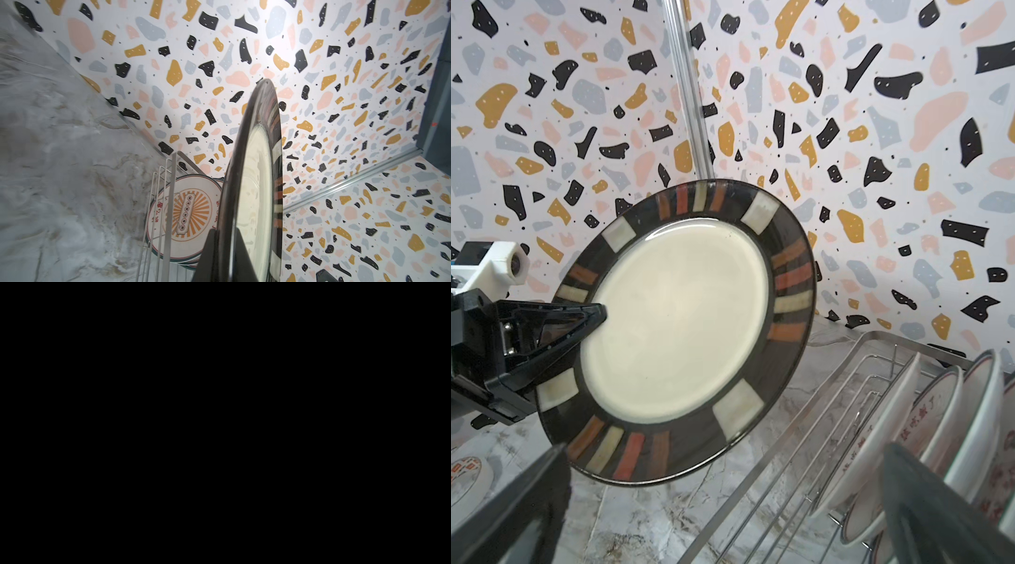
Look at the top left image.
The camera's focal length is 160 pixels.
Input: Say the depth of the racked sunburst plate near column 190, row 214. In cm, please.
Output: The z-distance from the camera to the racked sunburst plate near column 190, row 214 is 35.0 cm.
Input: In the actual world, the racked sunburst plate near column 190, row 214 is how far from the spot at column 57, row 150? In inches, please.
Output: Measured in 3D, the distance from the racked sunburst plate near column 190, row 214 to the spot at column 57, row 150 is 10.2 in.
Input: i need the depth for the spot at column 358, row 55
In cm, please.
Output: The spot at column 358, row 55 appears at a camera distance of 47.9 cm.
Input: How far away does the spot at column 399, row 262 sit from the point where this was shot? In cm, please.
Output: In camera coordinates, the spot at column 399, row 262 has a depth of 61.4 cm.
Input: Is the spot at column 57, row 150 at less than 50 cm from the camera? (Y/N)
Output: Y
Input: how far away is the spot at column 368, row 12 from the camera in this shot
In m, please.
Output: Measured from the camera, the spot at column 368, row 12 is 0.419 m away.
